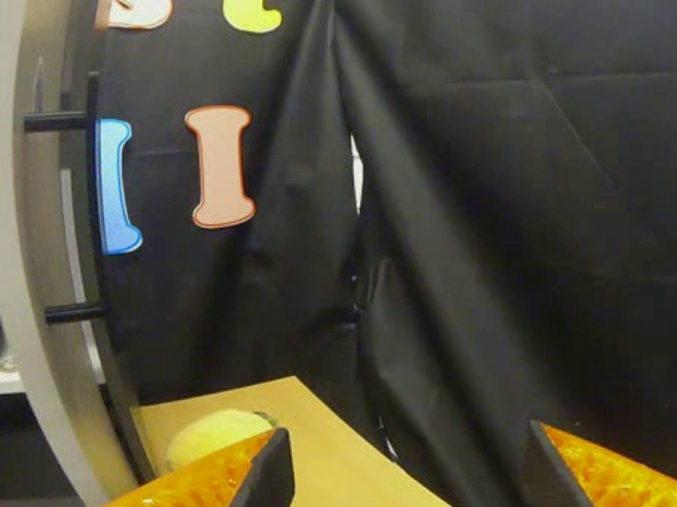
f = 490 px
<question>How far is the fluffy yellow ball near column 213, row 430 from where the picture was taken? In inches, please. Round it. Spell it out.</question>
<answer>twenty-seven inches</answer>
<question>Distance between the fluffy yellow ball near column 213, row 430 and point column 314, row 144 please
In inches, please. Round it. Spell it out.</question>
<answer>thirty-two inches</answer>
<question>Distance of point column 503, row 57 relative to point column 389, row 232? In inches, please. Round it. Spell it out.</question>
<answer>twenty-one inches</answer>
